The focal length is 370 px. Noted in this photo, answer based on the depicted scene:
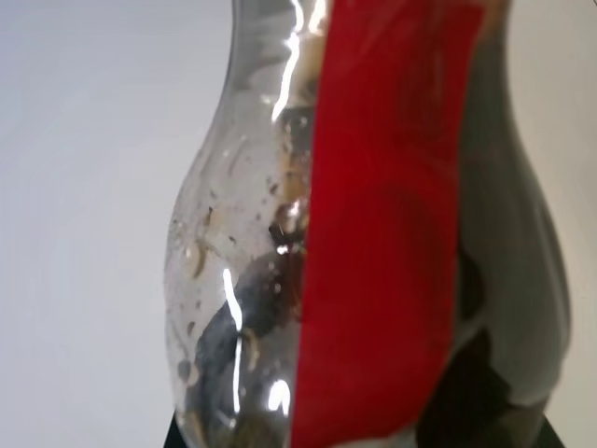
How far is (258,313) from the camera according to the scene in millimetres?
83

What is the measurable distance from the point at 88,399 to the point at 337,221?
331mm

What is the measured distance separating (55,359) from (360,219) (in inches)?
13.89

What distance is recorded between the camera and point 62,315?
0.368 metres

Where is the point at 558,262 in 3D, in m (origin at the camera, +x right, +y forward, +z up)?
(0.158, 0.224, -0.023)

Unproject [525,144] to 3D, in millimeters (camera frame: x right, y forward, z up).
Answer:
(198, 321, 72)

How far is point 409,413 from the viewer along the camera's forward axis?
73 millimetres

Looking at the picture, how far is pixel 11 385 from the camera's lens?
0.359 meters

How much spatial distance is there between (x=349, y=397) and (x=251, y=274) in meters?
0.056

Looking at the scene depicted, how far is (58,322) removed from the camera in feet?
1.202

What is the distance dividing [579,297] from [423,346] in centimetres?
23.4

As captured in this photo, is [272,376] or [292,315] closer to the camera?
[272,376]

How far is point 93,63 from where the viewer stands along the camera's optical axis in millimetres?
441

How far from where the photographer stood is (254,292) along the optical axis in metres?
0.101

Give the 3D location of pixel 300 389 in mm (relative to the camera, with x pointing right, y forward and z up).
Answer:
(0, 68, -30)

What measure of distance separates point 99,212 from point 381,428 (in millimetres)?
395

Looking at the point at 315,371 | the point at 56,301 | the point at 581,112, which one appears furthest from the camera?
the point at 56,301

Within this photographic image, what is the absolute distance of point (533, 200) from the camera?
0.227 meters

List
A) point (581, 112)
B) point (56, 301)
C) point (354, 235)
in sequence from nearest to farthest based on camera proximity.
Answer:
1. point (354, 235)
2. point (581, 112)
3. point (56, 301)

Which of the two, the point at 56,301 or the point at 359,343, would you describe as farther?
the point at 56,301

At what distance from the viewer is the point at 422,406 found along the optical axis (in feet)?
0.223

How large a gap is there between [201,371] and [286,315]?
2.7 centimetres
